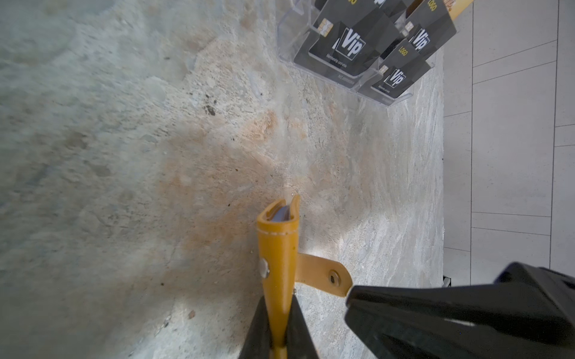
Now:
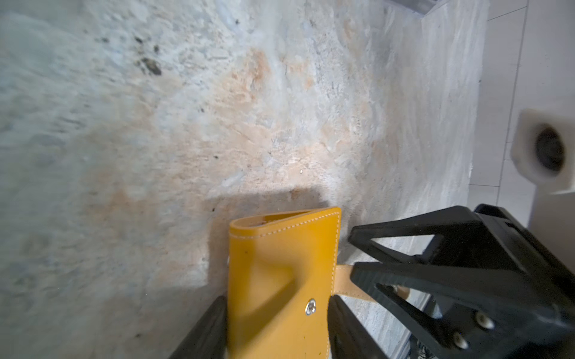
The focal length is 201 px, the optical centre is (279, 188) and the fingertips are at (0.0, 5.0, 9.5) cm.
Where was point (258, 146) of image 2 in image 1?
[264, 169]
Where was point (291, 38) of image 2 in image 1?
[293, 107]
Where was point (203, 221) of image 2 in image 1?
[221, 211]
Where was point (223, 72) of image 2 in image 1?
[249, 120]
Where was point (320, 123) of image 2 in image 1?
[309, 163]
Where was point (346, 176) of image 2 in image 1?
[327, 207]
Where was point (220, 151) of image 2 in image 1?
[240, 167]
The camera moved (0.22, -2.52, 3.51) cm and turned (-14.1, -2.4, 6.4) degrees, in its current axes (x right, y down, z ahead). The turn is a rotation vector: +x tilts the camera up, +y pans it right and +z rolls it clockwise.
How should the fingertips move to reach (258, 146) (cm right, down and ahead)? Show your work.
Match in image 1: (264, 169)
Lens distortion: small
With the camera's turn undone = (264, 169) rotated by (14.1, 2.4, -6.4) degrees = (267, 119)
Shift in y = 119 − 146 = -27 px
Pixels from centre = 119 − 188 = -69 px
Depth = (focal length × move down − pixels from centre × move ahead) / shift = (201 × (-2.52) − (-69) × 3.51) / (-27) = (-506.52 − (-242.19)) / (-27) = -264.33 / (-27) = 9.8 cm
Right of the camera ≈ -1.0 cm
Down from the camera ≈ -1.9 cm
From the fingertips = (right, down, depth) − fingertips = (-1.0, -1.9, 9.8) − (0.0, 5.0, 9.5) = (-1.0, -6.9, 0.3) cm
Between the fingers? no
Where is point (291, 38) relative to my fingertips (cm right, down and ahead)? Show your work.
Match in image 1: (293, 107)
Lens distortion: small
With the camera's turn undone = (293, 107) rotated by (14.1, 2.4, -6.4) degrees = (291, 40)
Shift in y = 40 − 38 = 2 px, too small to triangulate
Estimated depth ≈ 9.8 cm
Right of the camera ≈ 0.6 cm
Down from the camera ≈ -6.9 cm
From the fingertips = (right, down, depth) − fingertips = (0.6, -6.9, 9.8) − (0.0, 5.0, 9.5) = (0.6, -11.9, 0.3) cm
Between the fingers? no
